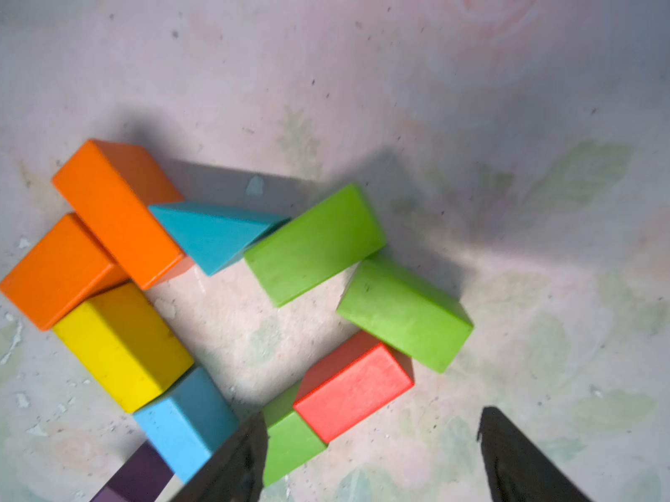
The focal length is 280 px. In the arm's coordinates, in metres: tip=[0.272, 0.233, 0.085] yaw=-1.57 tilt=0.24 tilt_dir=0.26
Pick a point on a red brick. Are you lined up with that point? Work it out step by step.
Red brick: pixel (353, 386)
Spot straight below the gripper: (372, 343)
Offset right in the picture: about -0.010 m
Offset up in the picture: about -0.023 m
Picture right, in the arm's axes = (cos(yaw), sin(yaw)) = (cos(-1.57), sin(-1.57)) = (0.001, -1.000)
Picture up, in the arm's axes = (-sin(yaw), cos(yaw)) = (1.000, 0.001)
Move = offset right * picture right + offset up * picture up = -0.010 * (0.001, -1.000) + (-0.023) * (1.000, 0.001) = (-0.023, 0.010) m
New position = tip + move = (0.272, 0.233) + (-0.023, 0.010) = (0.249, 0.243) m
Length of the move = sqrt((-0.023)^2 + 0.010^2) = 0.025 m
Lined up (within 0.02 m)? 0.025 >= 0.02, so no
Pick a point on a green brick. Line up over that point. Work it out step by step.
Green brick: pixel (314, 244)
Spot straight below the gripper: (372, 343)
Offset right in the picture: about -0.027 m
Offset up in the picture: about 0.047 m
Picture right, in the arm's axes = (cos(yaw), sin(yaw)) = (cos(-1.57), sin(-1.57)) = (0.001, -1.000)
Picture up, in the arm's axes = (-sin(yaw), cos(yaw)) = (1.000, 0.001)
Move = offset right * picture right + offset up * picture up = -0.027 * (0.001, -1.000) + 0.047 * (1.000, 0.001) = (0.047, 0.027) m
New position = tip + move = (0.272, 0.233) + (0.047, 0.027) = (0.319, 0.260) m
Length of the move = sqrt(0.047^2 + 0.027^2) = 0.054 m
Already lined up (within 0.02 m)? 0.054 >= 0.02, so no
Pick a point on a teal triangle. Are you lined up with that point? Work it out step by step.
Teal triangle: pixel (215, 235)
Spot straight below the gripper: (372, 343)
Offset right in the picture: about -0.073 m
Offset up in the picture: about 0.050 m
Picture right, in the arm's axes = (cos(yaw), sin(yaw)) = (cos(-1.57), sin(-1.57)) = (0.001, -1.000)
Picture up, in the arm's axes = (-sin(yaw), cos(yaw)) = (1.000, 0.001)
Move = offset right * picture right + offset up * picture up = -0.073 * (0.001, -1.000) + 0.050 * (1.000, 0.001) = (0.050, 0.073) m
New position = tip + move = (0.272, 0.233) + (0.050, 0.073) = (0.322, 0.306) m
Length of the move = sqrt(0.050^2 + 0.073^2) = 0.088 m
Lined up (within 0.02 m)? 0.088 >= 0.02, so no
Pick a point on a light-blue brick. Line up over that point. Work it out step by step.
Light-blue brick: pixel (188, 421)
Spot straight below the gripper: (372, 343)
Offset right in the picture: about -0.103 m
Offset up in the picture: about -0.050 m
Picture right, in the arm's axes = (cos(yaw), sin(yaw)) = (cos(-1.57), sin(-1.57)) = (0.001, -1.000)
Picture up, in the arm's axes = (-sin(yaw), cos(yaw)) = (1.000, 0.001)
Move = offset right * picture right + offset up * picture up = -0.103 * (0.001, -1.000) + (-0.050) * (1.000, 0.001) = (-0.050, 0.103) m
New position = tip + move = (0.272, 0.233) + (-0.050, 0.103) = (0.222, 0.336) m
Length of the move = sqrt((-0.050)^2 + 0.103^2) = 0.114 m
Already lined up (within 0.02 m)? 0.114 >= 0.02, so no
